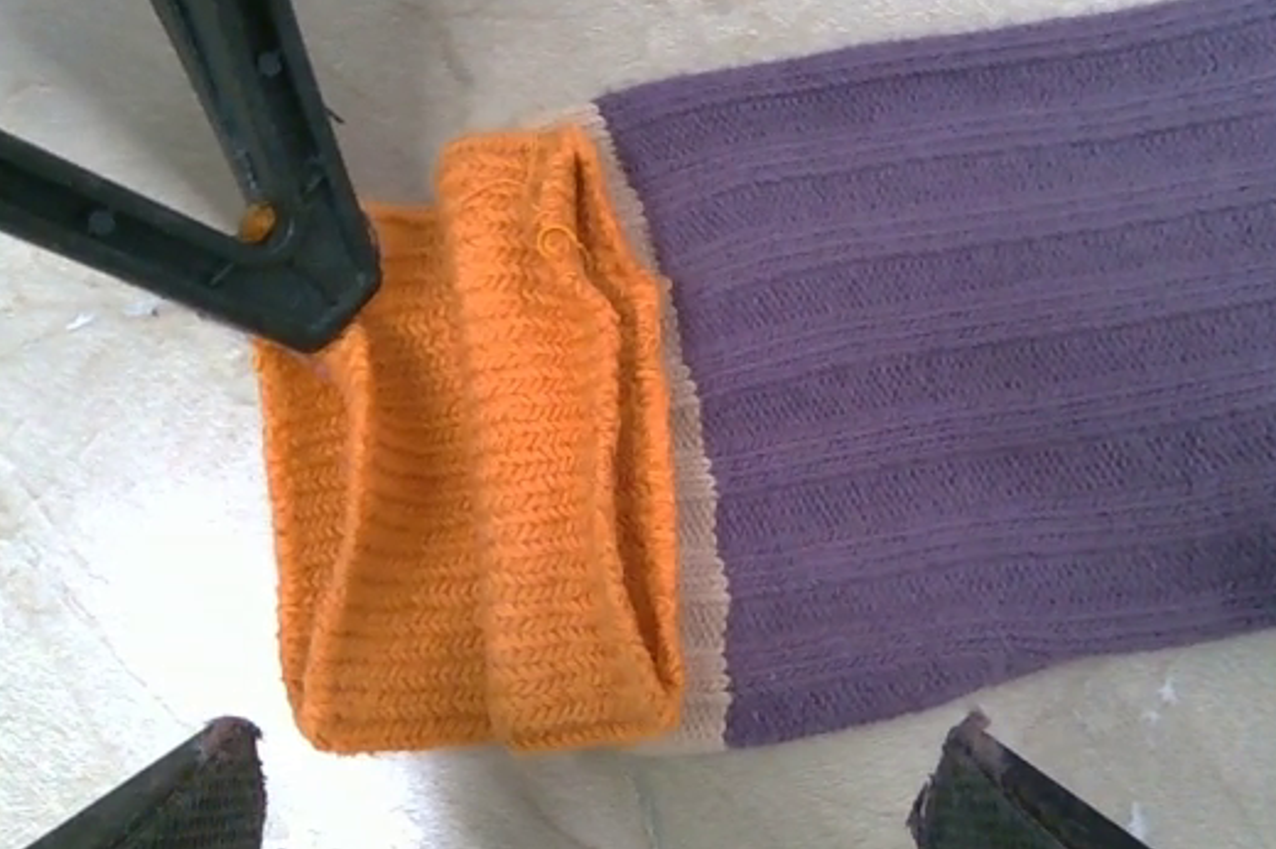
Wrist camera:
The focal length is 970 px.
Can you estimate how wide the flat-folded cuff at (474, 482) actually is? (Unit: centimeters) 5 cm.
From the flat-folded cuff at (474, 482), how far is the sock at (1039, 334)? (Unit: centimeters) 8 cm.
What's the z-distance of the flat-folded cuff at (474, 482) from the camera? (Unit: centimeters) 12 cm.
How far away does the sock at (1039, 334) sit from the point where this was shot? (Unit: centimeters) 12 cm.
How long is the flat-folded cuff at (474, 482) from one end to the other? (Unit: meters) 0.08 m.
